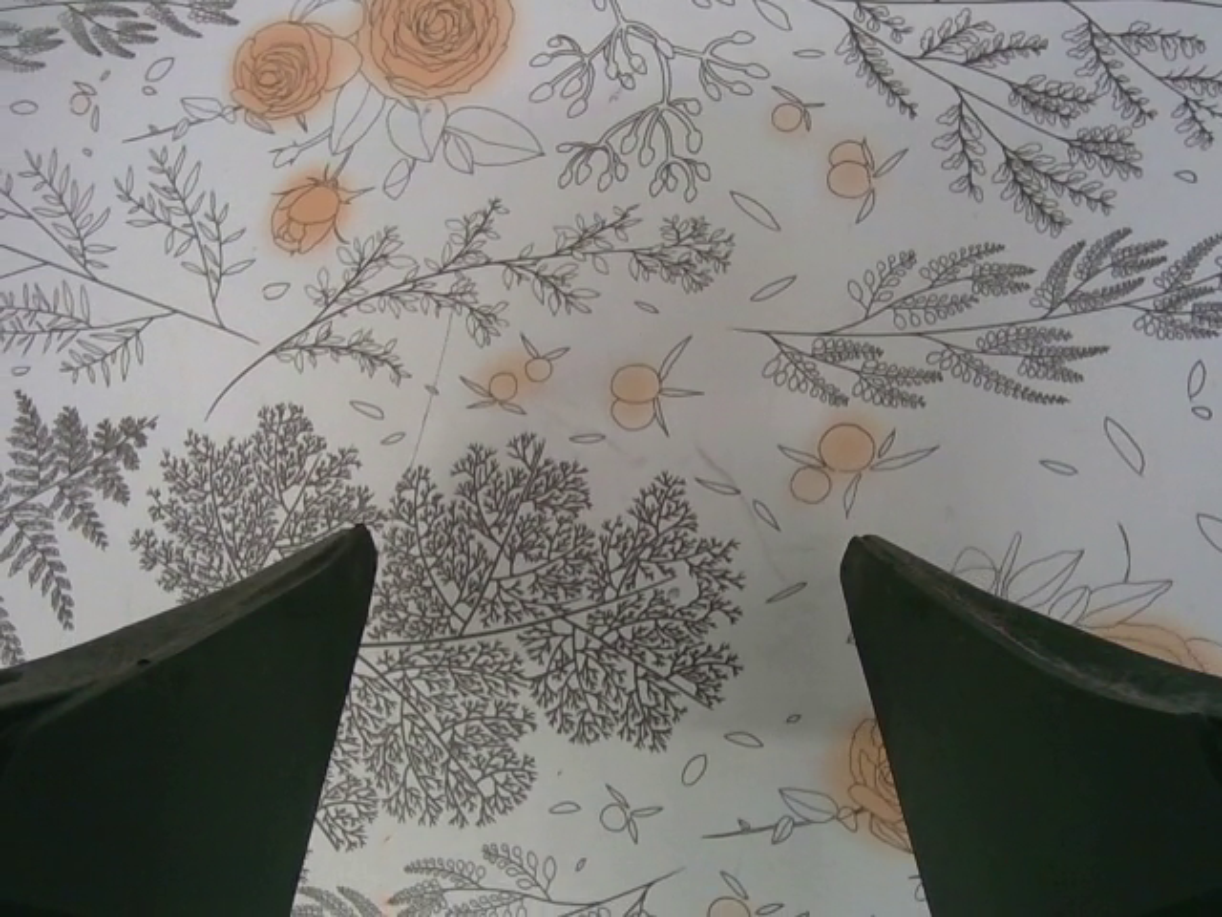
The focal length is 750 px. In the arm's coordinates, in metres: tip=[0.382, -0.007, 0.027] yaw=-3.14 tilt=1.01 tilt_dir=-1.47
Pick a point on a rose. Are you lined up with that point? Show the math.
Rose: pixel (430, 48)
Going straight down, the gripper lands at: (618, 552)
Gap right in the picture ~ -0.047 m
Gap up in the picture ~ 0.123 m
Picture right, in the arm's axes = (cos(yaw), sin(yaw)) = (cos(-3.14), sin(-3.14)) = (-1.000, -0.002)
Picture up, in the arm's axes = (-sin(yaw), cos(yaw)) = (0.002, -1.000)
Move = gap right * picture right + gap up * picture up = -0.047 * (-1.000, -0.002) + 0.123 * (0.002, -1.000) = (0.047, -0.123) m
Target = tip + move = (0.382, -0.007) + (0.047, -0.123) = (0.429, -0.130) m
Length of the move = sqrt(0.047**2 + (-0.123)**2) = 0.132 m
Lined up (within 0.02 m)? 0.132 >= 0.02, so no
